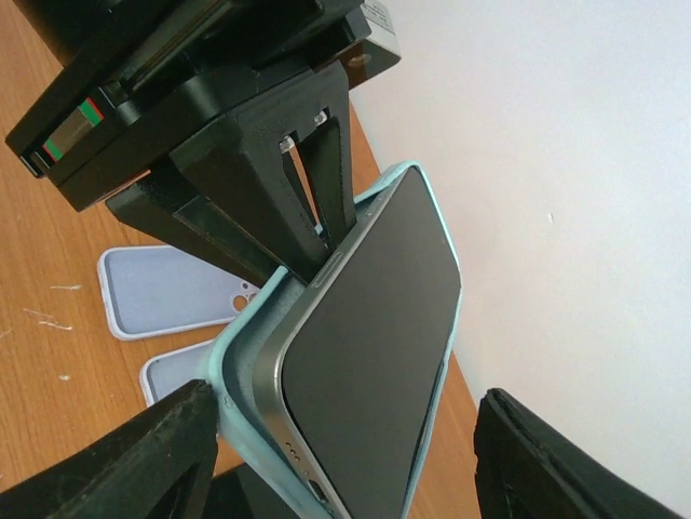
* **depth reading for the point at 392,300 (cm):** 14.5
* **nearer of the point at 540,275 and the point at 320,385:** point at 320,385
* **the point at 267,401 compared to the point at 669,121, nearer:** point at 267,401
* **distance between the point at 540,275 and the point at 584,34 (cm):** 26.6
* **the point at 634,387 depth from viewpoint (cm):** 45.7
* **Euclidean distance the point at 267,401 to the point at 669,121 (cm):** 48.3
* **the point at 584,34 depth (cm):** 44.0
